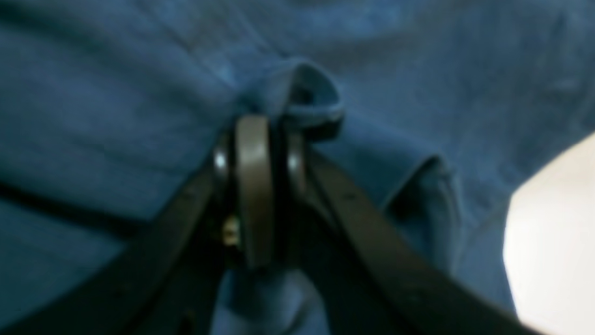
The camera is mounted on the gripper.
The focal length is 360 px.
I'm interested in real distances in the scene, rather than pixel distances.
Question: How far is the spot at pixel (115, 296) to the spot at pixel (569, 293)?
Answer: About 17.6 cm.

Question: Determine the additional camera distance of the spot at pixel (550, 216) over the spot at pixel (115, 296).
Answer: Depth difference is 9.8 cm.

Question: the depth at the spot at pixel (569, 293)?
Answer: Roughly 15.4 cm from the viewpoint.

